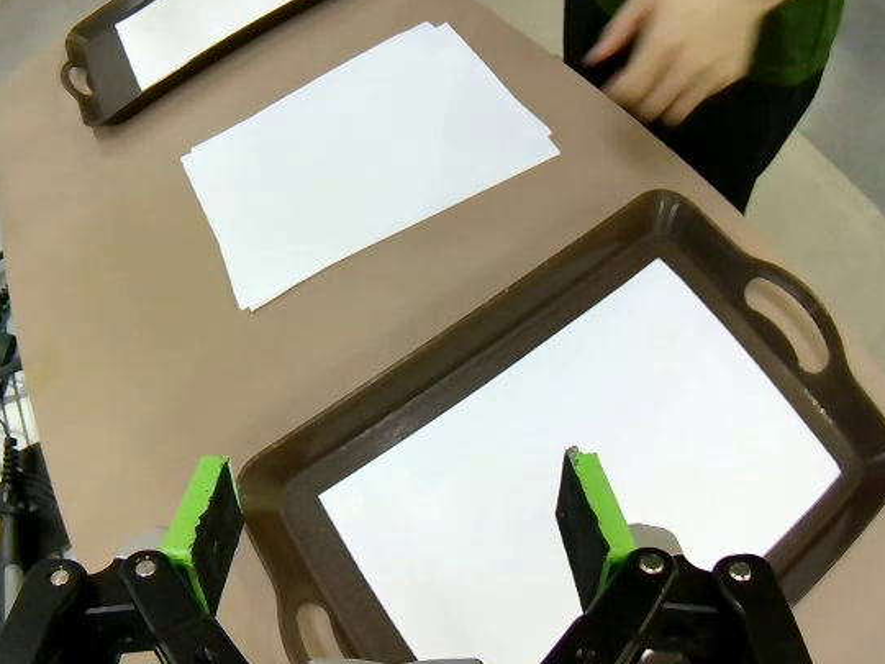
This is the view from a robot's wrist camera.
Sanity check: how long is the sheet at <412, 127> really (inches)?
Along its longest axis, the sheet at <412, 127> measures 11.6 inches.
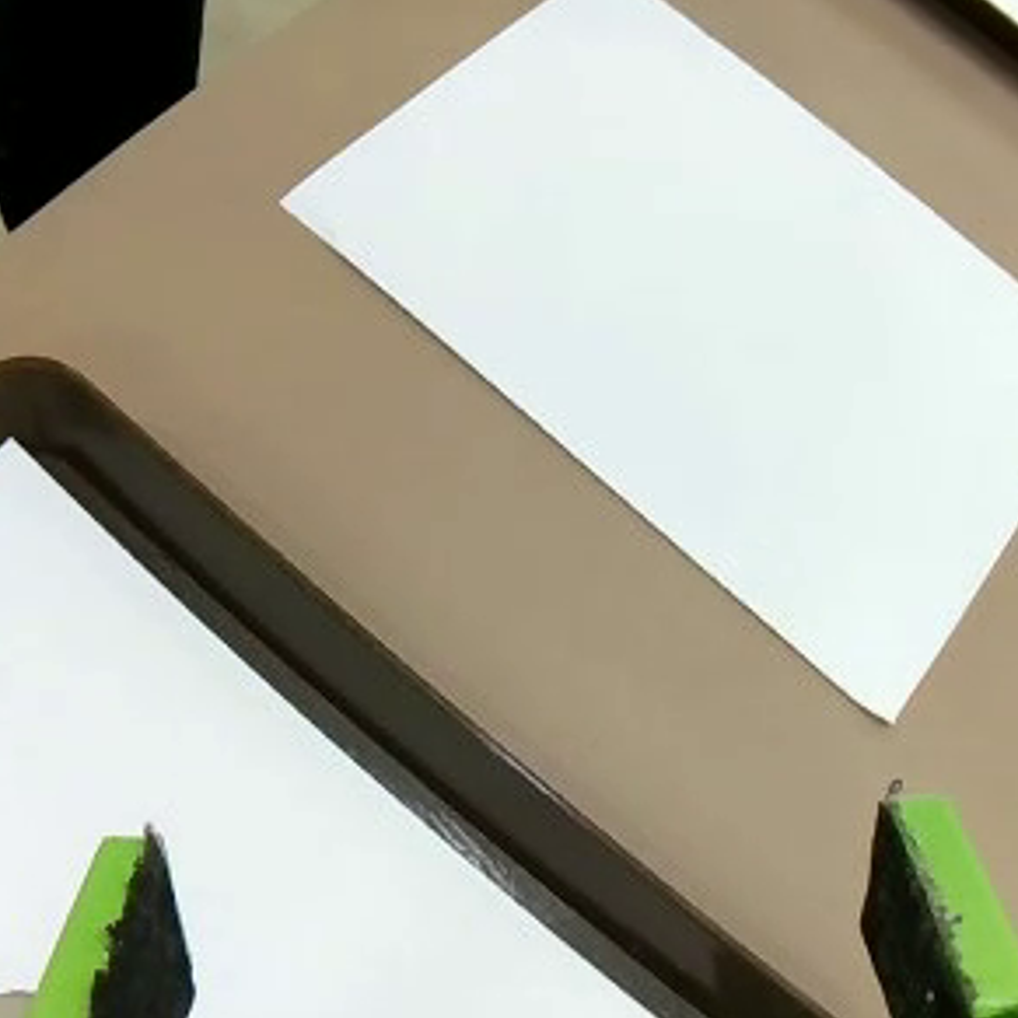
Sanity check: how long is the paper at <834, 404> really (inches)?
Along its longest axis, the paper at <834, 404> measures 11.6 inches.
